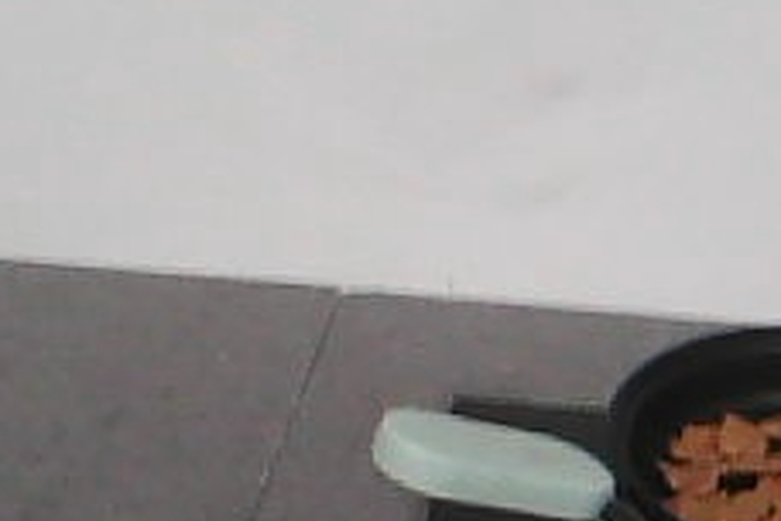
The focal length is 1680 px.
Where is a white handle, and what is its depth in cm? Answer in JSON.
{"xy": [440, 454], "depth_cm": 40.3}
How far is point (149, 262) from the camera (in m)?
0.765
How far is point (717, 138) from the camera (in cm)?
72.5
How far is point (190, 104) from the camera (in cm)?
72.7
